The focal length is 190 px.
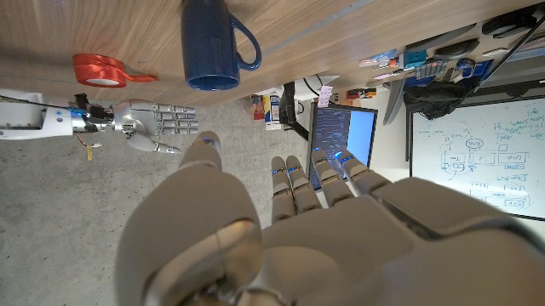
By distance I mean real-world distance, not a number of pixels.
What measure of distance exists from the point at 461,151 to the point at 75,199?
2.383m

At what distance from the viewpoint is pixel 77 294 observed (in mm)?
725

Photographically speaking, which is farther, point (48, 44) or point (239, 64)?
point (48, 44)

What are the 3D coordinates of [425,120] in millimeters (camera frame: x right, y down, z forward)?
(1303, -333, 1617)

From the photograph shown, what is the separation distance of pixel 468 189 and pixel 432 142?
1.380ft

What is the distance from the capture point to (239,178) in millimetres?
1303

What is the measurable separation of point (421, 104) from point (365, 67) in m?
0.939

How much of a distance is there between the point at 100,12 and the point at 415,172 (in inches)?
84.61

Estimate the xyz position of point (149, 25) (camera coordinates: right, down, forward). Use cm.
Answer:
(-20.6, -21.0, 31.4)

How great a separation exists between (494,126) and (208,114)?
6.525 feet

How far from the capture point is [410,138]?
171.5 cm

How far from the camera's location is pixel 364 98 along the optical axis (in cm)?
185.9

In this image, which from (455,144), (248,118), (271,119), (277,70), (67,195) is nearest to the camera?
(277,70)

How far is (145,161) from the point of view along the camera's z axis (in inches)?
34.65

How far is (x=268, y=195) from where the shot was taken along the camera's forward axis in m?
1.522

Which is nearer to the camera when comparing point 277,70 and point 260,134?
point 277,70

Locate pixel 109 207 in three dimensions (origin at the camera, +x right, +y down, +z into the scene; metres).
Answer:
(-0.683, 0.174, 0.786)

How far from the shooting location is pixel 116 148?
2.623ft

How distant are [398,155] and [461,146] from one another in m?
0.503

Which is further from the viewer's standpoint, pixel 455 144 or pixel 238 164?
pixel 455 144

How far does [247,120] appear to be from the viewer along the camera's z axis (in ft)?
4.366

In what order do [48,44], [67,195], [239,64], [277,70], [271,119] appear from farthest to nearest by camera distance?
[271,119] > [67,195] > [277,70] > [48,44] > [239,64]

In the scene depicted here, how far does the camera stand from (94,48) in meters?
0.373
